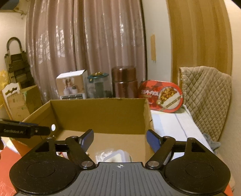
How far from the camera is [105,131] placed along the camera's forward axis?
1.216 ft

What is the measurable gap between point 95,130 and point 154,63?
2.601 feet

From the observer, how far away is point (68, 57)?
131.2 cm

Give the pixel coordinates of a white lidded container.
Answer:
[116, 157]

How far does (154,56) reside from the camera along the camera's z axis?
0.820 metres

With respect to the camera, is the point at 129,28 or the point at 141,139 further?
the point at 129,28

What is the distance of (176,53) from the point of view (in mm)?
480

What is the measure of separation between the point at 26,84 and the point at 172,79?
197.8 cm

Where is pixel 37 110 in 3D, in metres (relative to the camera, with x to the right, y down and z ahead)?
(-0.262, 0.020, 0.286)

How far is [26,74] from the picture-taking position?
4.460 ft

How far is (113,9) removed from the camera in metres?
0.999

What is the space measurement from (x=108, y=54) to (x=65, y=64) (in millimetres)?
607

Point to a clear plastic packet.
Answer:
(104, 154)

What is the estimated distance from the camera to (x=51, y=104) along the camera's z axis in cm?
35.1

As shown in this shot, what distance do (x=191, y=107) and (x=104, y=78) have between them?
465 mm

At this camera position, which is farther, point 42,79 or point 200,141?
point 42,79

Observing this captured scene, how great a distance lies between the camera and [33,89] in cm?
93.0

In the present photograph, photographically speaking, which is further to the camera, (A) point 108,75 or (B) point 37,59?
(B) point 37,59

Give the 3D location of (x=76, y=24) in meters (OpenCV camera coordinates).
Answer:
(-0.534, -0.979, 1.046)
